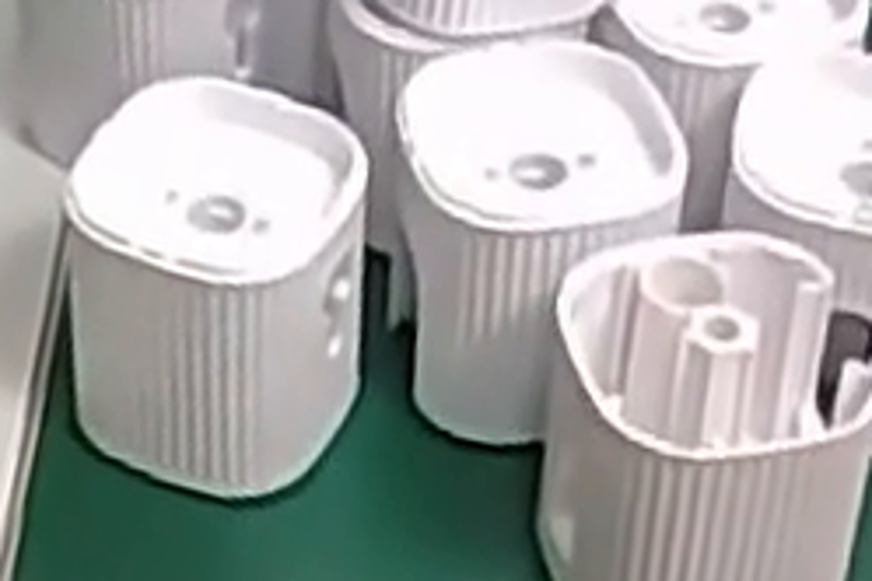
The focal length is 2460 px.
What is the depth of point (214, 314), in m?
0.477
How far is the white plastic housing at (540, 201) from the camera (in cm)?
51.0
